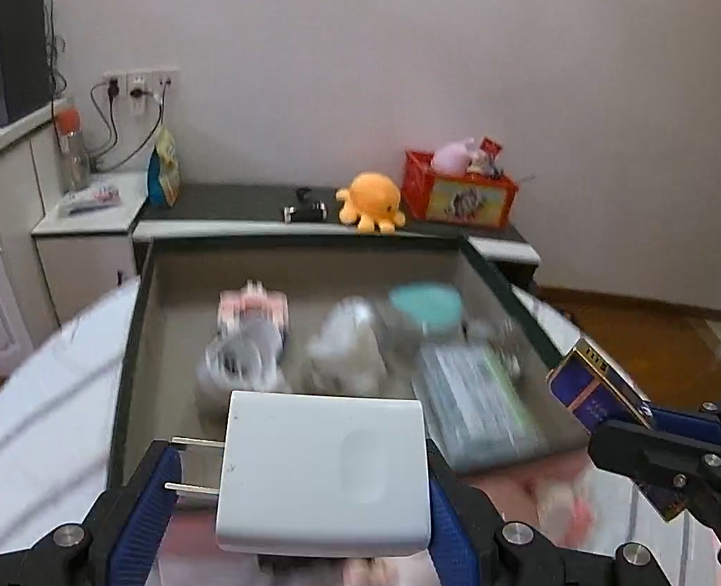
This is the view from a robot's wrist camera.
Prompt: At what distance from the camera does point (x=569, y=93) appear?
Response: 1.35 m

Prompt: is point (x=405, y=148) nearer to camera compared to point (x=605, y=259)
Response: yes

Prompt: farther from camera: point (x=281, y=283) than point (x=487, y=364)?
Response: yes

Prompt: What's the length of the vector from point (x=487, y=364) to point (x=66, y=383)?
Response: 0.30 m

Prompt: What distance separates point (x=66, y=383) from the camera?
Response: 0.25 m

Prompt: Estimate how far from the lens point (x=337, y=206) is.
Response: 1.27 m

